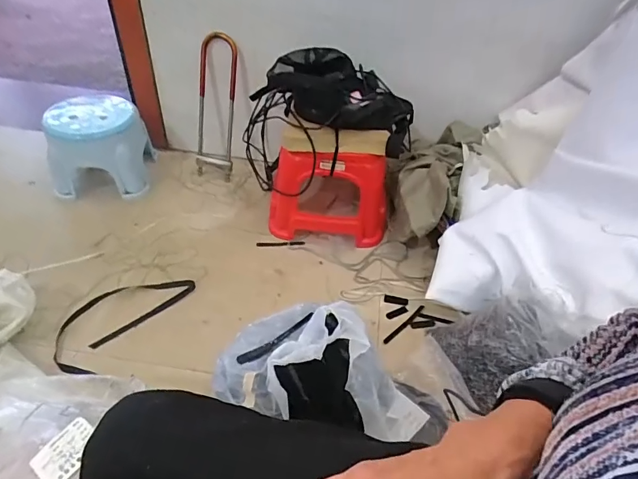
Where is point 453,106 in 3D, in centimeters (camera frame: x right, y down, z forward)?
(44.9, -44.3, 142.8)

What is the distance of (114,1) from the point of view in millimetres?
1154

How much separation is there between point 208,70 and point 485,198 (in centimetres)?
84.8

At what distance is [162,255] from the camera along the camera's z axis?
1064 millimetres

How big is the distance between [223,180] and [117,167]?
0.300 meters

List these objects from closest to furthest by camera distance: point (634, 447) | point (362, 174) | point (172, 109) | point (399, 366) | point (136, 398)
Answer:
point (634, 447) < point (136, 398) < point (399, 366) < point (362, 174) < point (172, 109)

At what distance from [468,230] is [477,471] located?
831 mm

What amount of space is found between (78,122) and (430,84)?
100.5 cm

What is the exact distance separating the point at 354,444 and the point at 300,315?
34.8cm

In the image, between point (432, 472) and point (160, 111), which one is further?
point (160, 111)

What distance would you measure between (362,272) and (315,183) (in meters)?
0.295

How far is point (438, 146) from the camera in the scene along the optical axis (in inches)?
47.38

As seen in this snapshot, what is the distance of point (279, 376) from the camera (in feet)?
2.100

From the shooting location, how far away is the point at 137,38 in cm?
121.0

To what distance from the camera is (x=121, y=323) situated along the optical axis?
0.919 meters

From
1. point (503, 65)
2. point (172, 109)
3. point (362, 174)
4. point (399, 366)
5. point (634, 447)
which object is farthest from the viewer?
point (172, 109)

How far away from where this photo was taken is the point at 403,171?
3.756 feet

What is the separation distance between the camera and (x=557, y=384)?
0.286m

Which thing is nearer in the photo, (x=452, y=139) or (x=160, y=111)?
(x=452, y=139)

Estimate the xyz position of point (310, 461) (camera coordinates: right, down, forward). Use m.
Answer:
(-0.007, 0.187, 0.361)

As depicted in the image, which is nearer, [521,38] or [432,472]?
[432,472]

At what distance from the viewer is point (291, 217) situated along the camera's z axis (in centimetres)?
111.7

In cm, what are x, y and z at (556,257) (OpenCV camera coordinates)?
(48.5, 3.6, 87.2)
